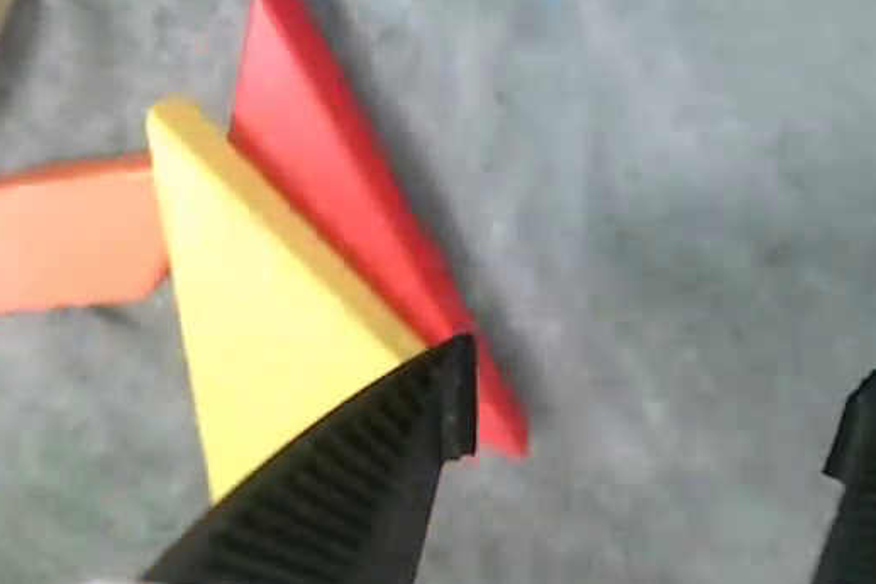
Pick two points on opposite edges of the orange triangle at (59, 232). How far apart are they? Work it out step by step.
True size: about 2.8 cm
Opposite edges: (52, 164), (67, 305)
Size in the image = sqrt((67 - 52)^2 + (305 - 164)^2) = 142 px
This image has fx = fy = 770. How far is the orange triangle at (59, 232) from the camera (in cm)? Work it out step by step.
Depth = focal length * true size / size in the image = 770 * 2.8 / 142 = 15.2 cm
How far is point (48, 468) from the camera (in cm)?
18.5
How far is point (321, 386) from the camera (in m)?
0.145
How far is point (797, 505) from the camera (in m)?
0.164
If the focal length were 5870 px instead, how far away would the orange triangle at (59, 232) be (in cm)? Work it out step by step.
Depth = focal length * true size / size in the image = 5870 * 2.8 / 142 = 115.7 cm
